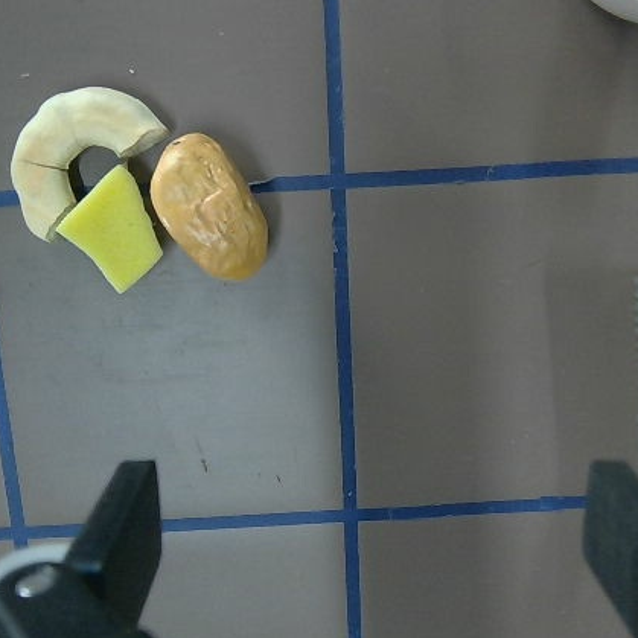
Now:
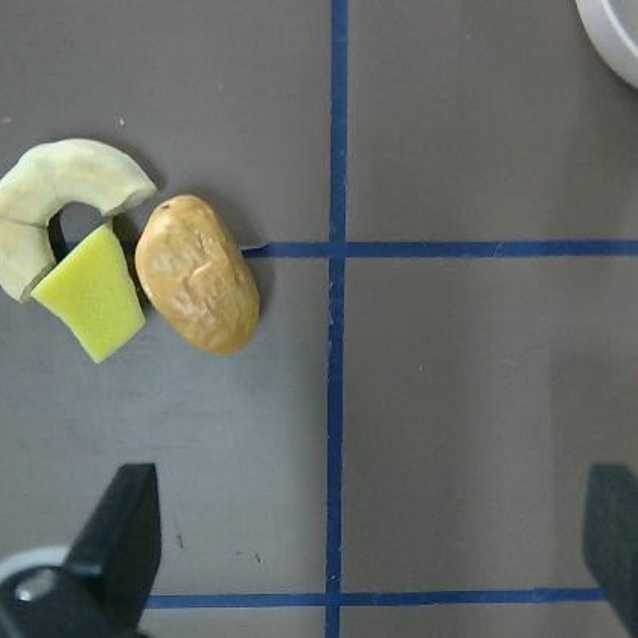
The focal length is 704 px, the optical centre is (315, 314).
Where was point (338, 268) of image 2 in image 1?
[340, 199]
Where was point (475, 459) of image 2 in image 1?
[478, 374]
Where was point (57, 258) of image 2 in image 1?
[77, 198]
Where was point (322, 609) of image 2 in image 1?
[340, 525]
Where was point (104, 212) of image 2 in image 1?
[119, 153]
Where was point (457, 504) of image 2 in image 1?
[463, 419]
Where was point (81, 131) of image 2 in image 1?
[94, 81]
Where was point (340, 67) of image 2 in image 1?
[332, 9]
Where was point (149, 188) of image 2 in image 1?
[160, 128]
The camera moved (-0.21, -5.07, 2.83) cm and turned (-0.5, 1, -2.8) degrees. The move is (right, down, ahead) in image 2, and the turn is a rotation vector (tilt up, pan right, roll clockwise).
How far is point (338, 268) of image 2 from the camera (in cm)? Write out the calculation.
Same point in image 1: (340, 199)
Lens distortion: small
With the camera's turn undone = (340, 199) rotated by (0.5, -1, 2.8) degrees = (333, 194)
Shift in y = 194 - 268 = -74 px
Pixels from centre = 194 - 314 = -120 px
Depth = (focal length * move down - pixels from centre * move ahead) / shift = (704 * (-5.07) - (-120) * 2.83) / (-74) = (-3569.28 - (-339.6)) / (-74) = -3229.68 / (-74) = 43.6 cm
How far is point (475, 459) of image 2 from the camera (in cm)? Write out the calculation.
Same point in image 1: (478, 374)
Lens distortion: small
With the camera's turn undone = (478, 374) rotated by (0.5, -1, 2.8) degrees = (462, 375)
Shift in y = 375 - 459 = -84 px
Pixels from centre = 375 - 314 = 61 px
Depth = (focal length * move down - pixels from centre * move ahead) / shift = (704 * (-5.07) - 61 * 2.83) / (-84) = (-3569.28 - 172.63) / (-84) = -3741.91 / (-84) = 44.5 cm
